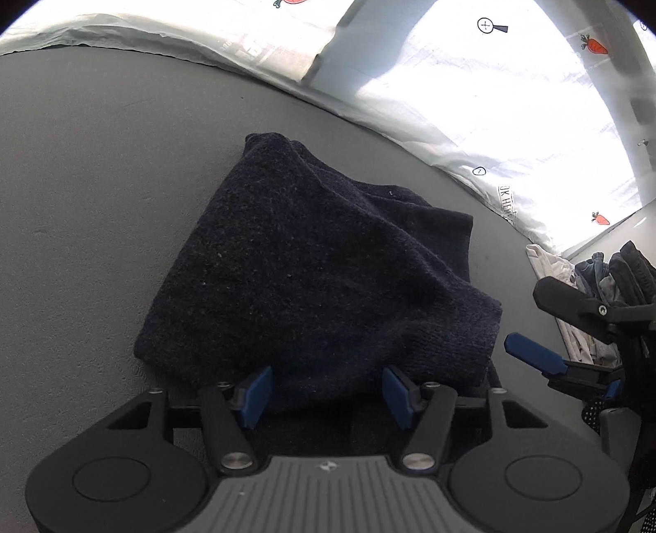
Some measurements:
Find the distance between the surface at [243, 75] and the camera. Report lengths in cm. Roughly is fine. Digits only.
37

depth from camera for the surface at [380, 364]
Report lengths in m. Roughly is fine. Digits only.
0.15

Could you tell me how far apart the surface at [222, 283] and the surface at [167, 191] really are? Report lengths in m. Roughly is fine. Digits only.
0.11

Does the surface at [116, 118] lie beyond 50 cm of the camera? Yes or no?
no

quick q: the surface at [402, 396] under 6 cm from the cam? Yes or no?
no

